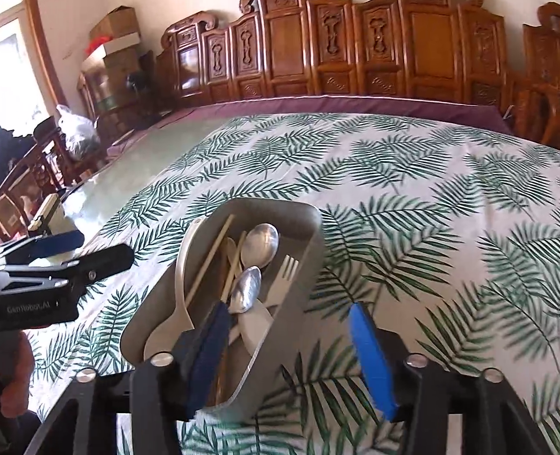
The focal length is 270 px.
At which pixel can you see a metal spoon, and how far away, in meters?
[260, 243], 0.271 meters

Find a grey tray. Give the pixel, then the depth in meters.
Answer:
(309, 278), 0.237 meters

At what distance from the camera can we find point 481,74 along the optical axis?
0.770 m

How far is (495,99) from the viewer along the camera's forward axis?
785 mm

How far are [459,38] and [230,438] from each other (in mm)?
1385

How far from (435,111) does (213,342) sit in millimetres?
1068

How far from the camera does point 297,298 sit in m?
0.213

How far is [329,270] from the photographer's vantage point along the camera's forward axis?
0.884 ft

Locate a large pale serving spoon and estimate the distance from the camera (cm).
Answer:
[181, 278], 23.9 cm

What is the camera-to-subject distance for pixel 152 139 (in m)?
0.818

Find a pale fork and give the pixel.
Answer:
(287, 274)

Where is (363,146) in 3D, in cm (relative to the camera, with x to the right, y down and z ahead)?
(14.9, -14.8, 45.9)

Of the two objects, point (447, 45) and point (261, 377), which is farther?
point (447, 45)

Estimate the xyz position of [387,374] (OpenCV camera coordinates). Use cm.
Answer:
(3.1, 4.3, 6.6)

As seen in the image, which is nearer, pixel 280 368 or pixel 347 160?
pixel 280 368

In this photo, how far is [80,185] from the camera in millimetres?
708

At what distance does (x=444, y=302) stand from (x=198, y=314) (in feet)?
0.770

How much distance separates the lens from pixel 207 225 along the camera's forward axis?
11.15 inches

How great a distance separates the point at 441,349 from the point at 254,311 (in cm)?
16.5

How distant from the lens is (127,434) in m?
0.164
